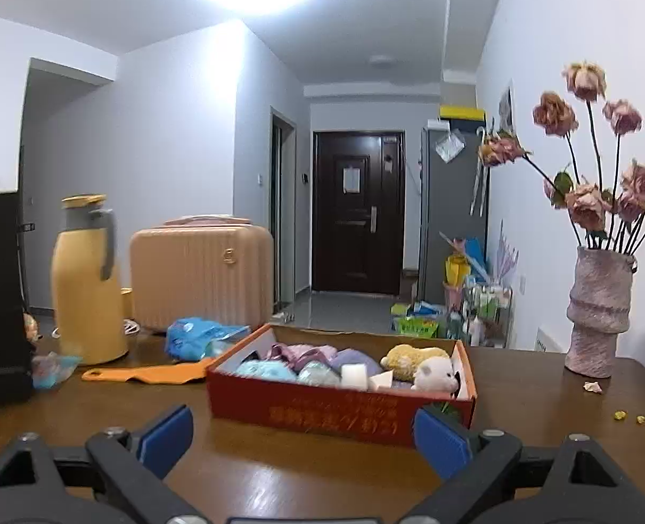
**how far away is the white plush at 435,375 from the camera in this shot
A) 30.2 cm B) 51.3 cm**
B

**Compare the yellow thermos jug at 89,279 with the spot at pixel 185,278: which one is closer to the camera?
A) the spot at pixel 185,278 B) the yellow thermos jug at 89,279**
B

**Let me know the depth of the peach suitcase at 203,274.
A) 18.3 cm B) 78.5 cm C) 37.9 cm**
B

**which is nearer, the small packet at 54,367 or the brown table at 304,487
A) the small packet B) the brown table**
B

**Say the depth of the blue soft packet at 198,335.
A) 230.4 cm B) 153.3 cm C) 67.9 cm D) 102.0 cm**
C

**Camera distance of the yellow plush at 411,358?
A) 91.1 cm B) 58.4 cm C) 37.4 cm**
B

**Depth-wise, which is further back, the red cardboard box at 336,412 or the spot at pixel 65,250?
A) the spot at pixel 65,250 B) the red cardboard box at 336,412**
A

